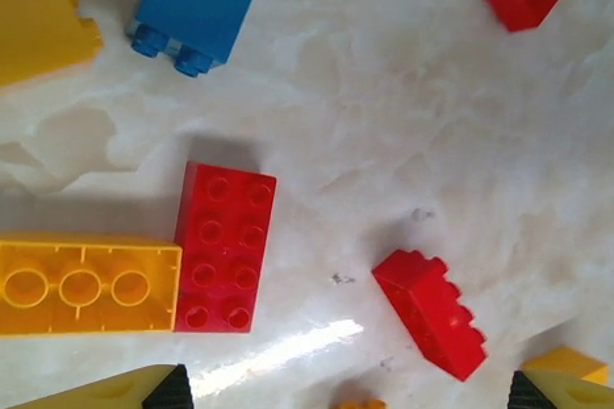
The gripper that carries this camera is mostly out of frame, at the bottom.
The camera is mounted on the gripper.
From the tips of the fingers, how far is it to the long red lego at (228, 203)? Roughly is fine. Straight-line range from the fingertips to the long red lego at (228, 203): 116 mm.
